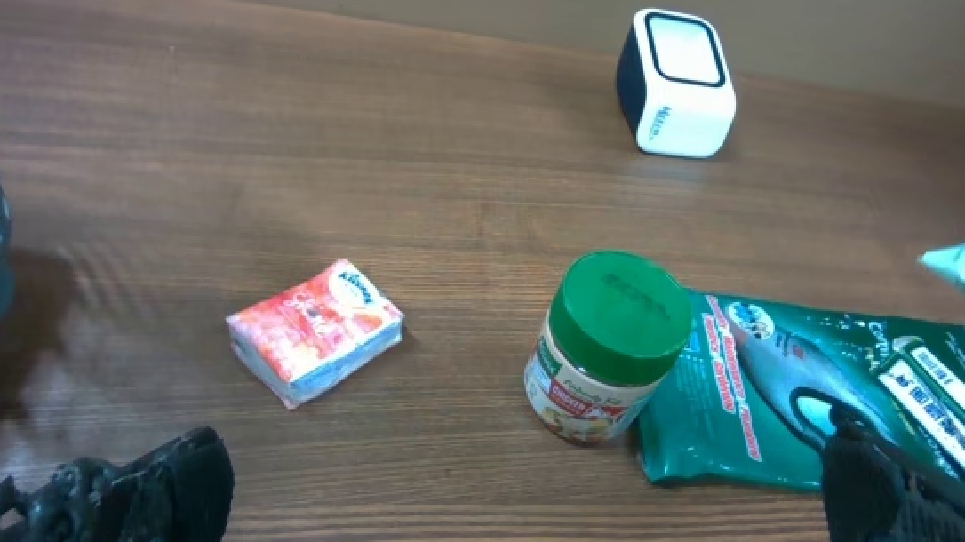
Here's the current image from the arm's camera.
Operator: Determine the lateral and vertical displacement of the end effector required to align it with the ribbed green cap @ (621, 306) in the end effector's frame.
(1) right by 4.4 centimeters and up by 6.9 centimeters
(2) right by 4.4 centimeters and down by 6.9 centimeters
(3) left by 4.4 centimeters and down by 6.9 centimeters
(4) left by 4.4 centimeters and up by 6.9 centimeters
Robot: (2)
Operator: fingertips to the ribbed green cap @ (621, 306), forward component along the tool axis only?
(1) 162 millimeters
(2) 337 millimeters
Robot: (1)
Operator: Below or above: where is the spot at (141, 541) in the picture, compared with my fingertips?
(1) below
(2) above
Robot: (1)
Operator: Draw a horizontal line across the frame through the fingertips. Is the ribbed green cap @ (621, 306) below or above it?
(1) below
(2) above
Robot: (2)
